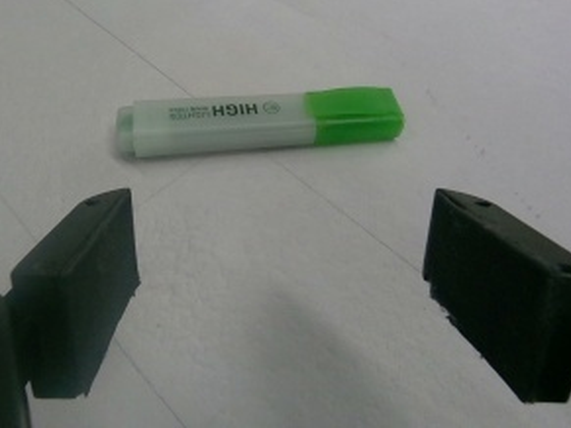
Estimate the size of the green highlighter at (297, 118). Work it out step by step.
Real span ≈ 11.9 cm
Opposite edges: (119, 130), (401, 112)
Apparent span = √((401 − 119)² + (130 − 112)²) = 283 px
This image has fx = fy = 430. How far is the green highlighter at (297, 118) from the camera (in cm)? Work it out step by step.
Depth = focal length × real span / apparent span = 430 × 11.9 / 283 = 18.1 cm
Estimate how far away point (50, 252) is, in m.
0.072
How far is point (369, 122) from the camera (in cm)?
18.1
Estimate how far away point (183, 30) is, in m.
0.233
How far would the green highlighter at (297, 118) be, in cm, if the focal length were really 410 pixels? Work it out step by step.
Depth = focal length × real span / apparent span = 410 × 11.9 / 283 = 17.2 cm
